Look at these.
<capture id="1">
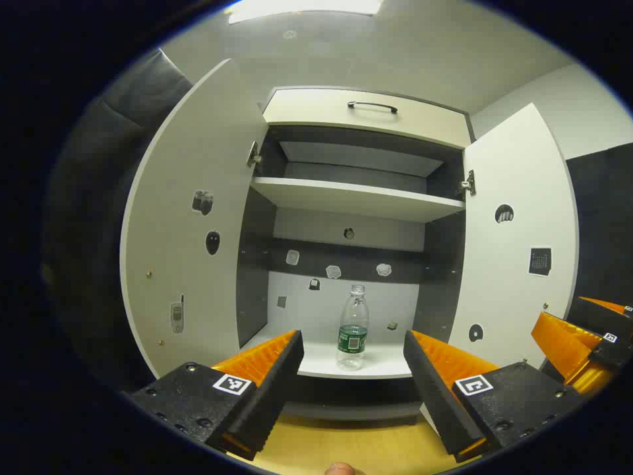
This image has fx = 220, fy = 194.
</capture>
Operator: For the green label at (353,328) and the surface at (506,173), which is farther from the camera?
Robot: the green label at (353,328)
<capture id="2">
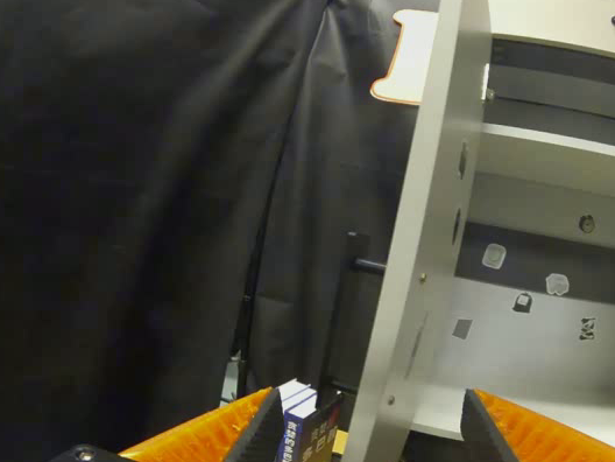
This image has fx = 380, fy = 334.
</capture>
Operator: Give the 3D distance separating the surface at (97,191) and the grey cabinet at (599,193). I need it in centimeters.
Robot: 82.6 centimetres
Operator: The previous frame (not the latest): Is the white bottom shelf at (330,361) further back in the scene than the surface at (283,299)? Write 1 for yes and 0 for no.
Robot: 0
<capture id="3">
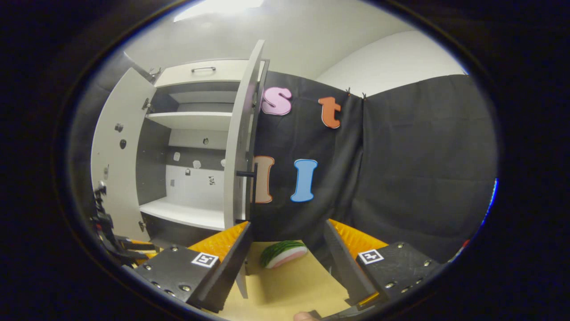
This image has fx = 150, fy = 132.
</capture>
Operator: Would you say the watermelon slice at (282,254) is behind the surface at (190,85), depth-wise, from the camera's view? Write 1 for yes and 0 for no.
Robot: 1
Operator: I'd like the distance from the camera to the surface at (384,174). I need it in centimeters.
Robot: 69.2 centimetres
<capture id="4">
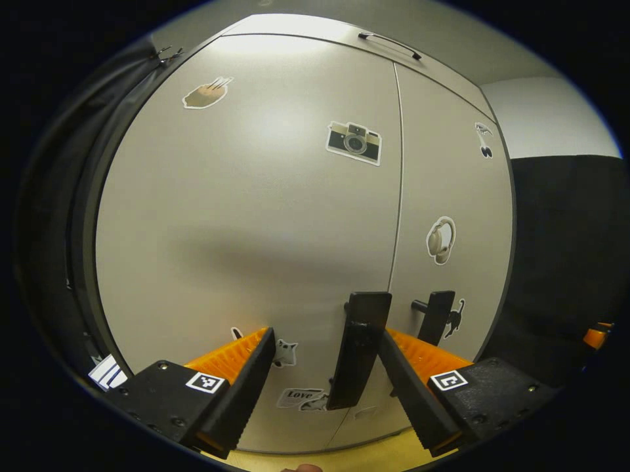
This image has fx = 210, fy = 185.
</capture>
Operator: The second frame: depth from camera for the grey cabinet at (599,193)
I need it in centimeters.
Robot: 51.9 centimetres
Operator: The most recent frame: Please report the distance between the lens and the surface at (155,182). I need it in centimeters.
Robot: 12.2 centimetres
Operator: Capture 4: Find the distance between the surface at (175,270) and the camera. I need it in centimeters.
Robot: 12.8 centimetres
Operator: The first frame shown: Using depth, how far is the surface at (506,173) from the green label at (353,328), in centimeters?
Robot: 43.6 centimetres
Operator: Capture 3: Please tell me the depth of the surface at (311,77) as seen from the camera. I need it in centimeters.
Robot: 202.0 centimetres
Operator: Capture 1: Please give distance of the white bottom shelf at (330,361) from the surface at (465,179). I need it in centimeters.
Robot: 56.9 centimetres
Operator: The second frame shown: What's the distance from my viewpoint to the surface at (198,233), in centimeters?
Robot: 65.7 centimetres
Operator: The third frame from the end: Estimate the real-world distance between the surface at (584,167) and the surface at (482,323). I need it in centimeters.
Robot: 36.7 centimetres
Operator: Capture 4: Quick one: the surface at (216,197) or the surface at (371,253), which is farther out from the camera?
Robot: the surface at (371,253)
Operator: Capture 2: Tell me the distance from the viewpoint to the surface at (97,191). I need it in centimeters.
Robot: 46.6 centimetres
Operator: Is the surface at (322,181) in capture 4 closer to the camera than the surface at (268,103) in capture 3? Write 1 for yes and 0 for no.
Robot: 1
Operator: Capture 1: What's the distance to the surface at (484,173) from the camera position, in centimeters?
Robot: 28.9 centimetres
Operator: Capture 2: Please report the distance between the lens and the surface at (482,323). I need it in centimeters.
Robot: 61.0 centimetres
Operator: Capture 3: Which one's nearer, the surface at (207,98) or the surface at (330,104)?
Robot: the surface at (207,98)
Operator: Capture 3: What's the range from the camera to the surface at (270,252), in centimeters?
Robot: 77.8 centimetres
